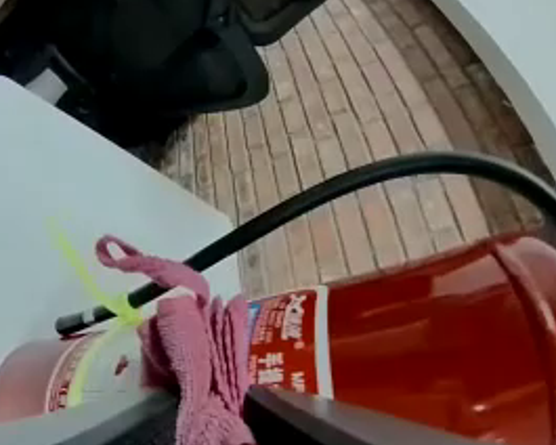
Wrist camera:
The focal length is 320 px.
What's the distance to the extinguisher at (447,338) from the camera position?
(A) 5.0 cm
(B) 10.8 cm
(B)
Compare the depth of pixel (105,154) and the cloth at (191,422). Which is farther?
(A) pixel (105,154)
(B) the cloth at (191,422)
(A)
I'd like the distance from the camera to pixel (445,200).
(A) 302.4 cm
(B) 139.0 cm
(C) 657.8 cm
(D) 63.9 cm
(D)
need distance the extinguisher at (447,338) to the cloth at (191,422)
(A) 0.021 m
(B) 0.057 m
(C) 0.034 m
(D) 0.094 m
(D)
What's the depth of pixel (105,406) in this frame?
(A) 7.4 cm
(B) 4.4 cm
(A)
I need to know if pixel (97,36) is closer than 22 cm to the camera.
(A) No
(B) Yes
(A)
